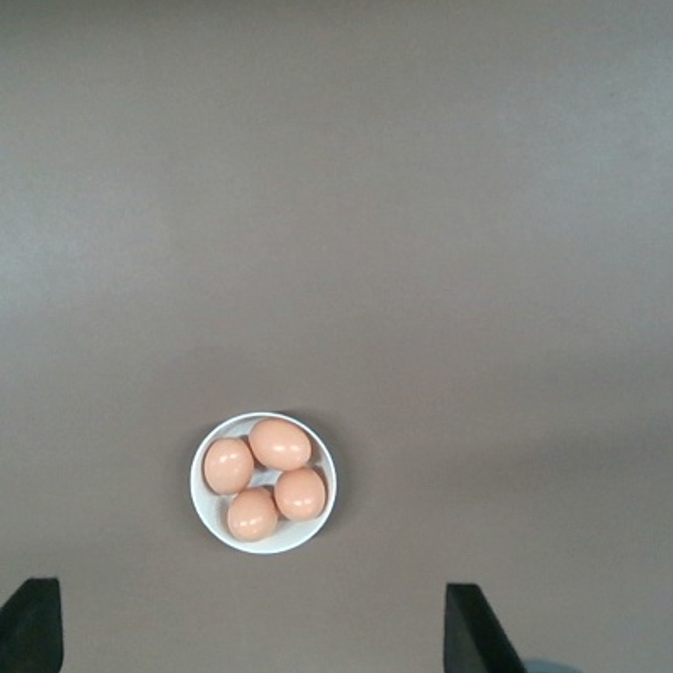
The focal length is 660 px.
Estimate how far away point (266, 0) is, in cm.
52.6
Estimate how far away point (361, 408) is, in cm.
56.7
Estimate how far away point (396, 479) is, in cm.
57.5
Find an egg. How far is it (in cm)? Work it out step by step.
Location: (281, 445)
Edges: (251, 444), (310, 444)
Size in pixels = 310 - 251 = 59 px
Physical size ≈ 4.8 cm
Depth = focal length * physical size / size in pixels = 660 * 4.8 / 59 = 53.7 cm
